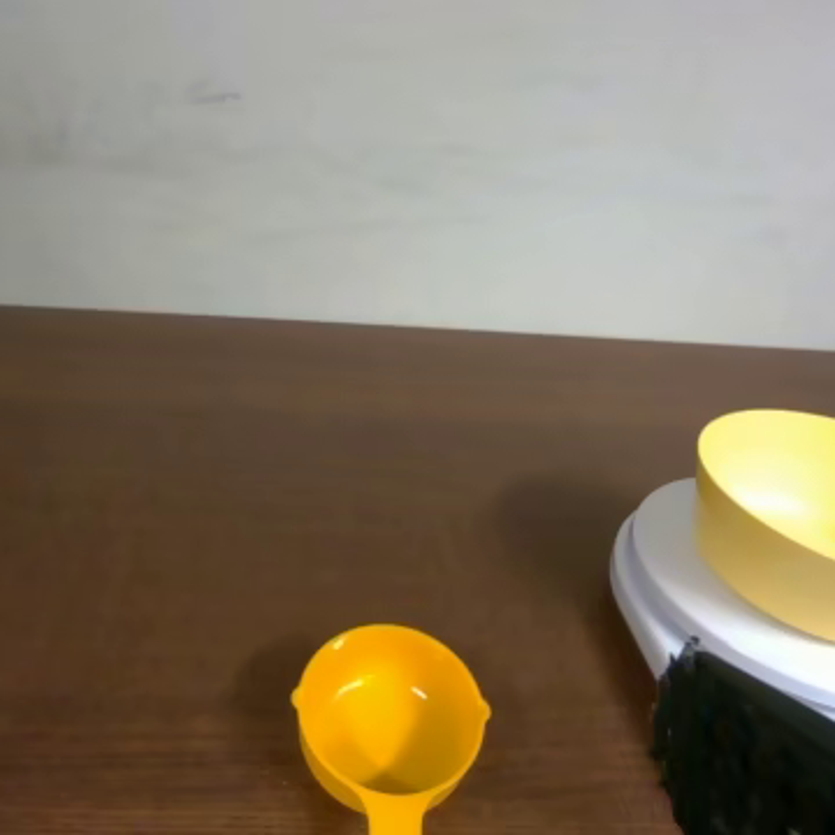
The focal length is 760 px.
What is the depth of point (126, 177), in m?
0.564
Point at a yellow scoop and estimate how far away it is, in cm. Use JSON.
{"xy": [390, 703], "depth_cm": 28.2}
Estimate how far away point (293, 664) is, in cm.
31.4
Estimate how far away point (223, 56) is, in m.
0.524
